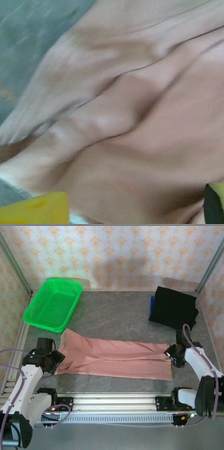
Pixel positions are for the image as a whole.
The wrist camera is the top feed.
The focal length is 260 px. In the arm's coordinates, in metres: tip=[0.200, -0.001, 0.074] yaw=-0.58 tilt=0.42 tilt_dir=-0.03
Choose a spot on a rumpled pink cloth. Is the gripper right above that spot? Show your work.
Rumpled pink cloth: pixel (188, 87)
Going straight down, the gripper lands at: (95, 134)
Error right in the image ≈ 0.063 m
Error up in the image ≈ 0.023 m
Image right, in the arm's axes = (cos(yaw), sin(yaw)) = (cos(-0.58), sin(-0.58)) = (0.836, -0.548)
Image up, in the arm's axes = (-sin(yaw), cos(yaw)) = (0.548, 0.836)
Move = error right × image right + error up × image up = 0.063 × (0.836, -0.548) + 0.023 × (0.548, 0.836) = (0.065, -0.015) m
Target = tip + move = (0.200, -0.001) + (0.065, -0.015) = (0.265, -0.016) m
Distance to move = √(0.065² + (-0.015)²) = 0.067 m
Lined up (within 0.02 m)? 0.067 ≥ 0.02, so no
